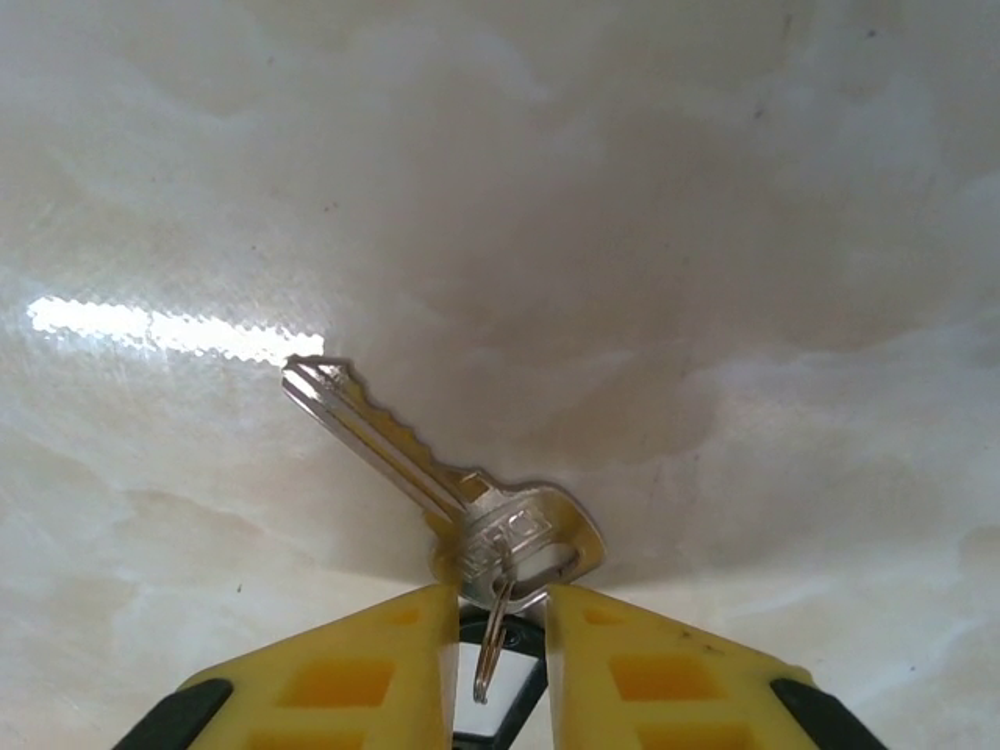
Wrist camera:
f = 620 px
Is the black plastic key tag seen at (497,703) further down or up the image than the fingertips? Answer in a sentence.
In the image, the black plastic key tag seen at (497,703) appears further down.

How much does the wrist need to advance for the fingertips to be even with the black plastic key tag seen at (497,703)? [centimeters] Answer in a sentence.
Counting only the direction the gripper points, the black plastic key tag seen at (497,703) is ahead of the jaw tips by 0.8 cm.

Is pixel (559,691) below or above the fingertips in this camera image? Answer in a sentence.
In the camera image, pixel (559,691) is below the fingertips.

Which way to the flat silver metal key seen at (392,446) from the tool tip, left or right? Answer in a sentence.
The lateral correction needed for the flat silver metal key seen at (392,446) is to the left.

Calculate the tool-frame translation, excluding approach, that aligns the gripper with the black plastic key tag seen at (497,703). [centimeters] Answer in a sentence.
The alignment correction needed for the black plastic key tag seen at (497,703) in the end effector's frame is 0.1 cm to the left and 3.2 cm down.

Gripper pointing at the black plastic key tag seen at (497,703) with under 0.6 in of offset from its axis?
No

